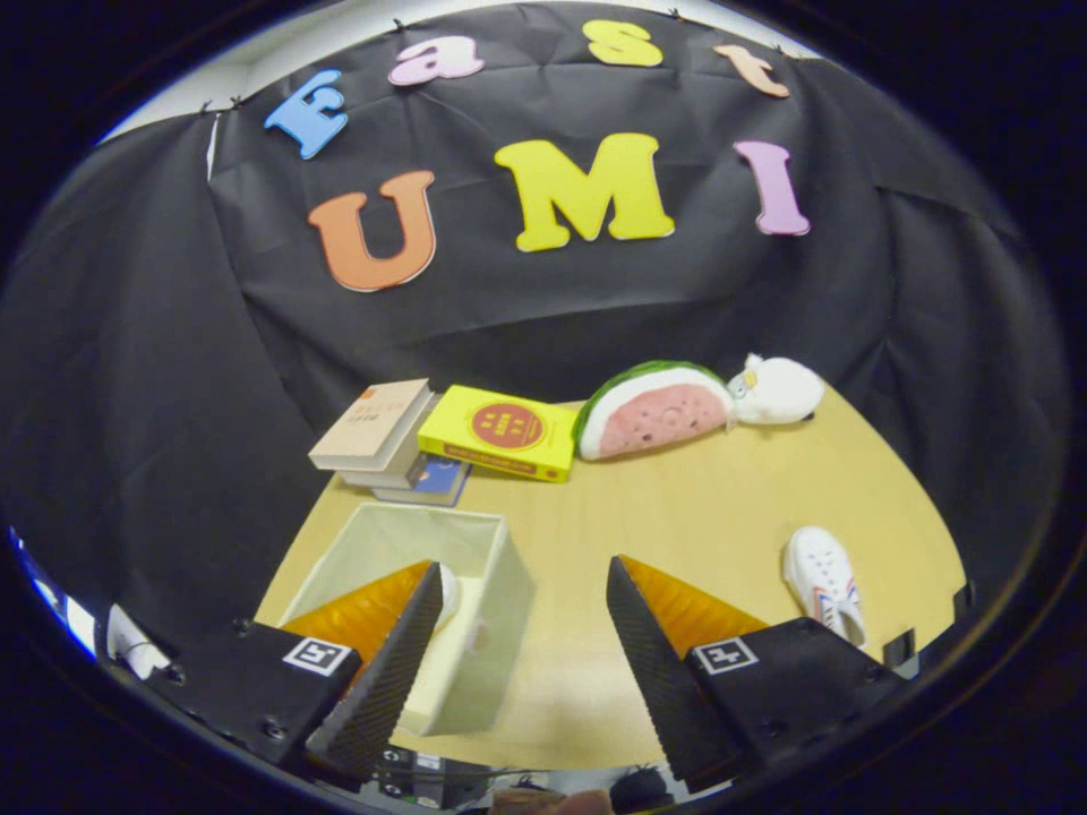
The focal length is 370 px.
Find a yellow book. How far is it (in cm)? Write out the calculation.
Position in the image: (502, 432)
Edges: (429, 415), (573, 448)
Size in pixels = √((573 - 429)² + (448 - 415)²) = 148 px
Real size ≈ 26.1 cm
Depth = focal length · real size / size in pixels = 370 · 26.1 / 148 = 65.2 cm
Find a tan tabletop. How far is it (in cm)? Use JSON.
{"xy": [700, 509], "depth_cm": 49.2}
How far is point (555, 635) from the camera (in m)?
0.37
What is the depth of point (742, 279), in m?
0.72
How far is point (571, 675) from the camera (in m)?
0.31
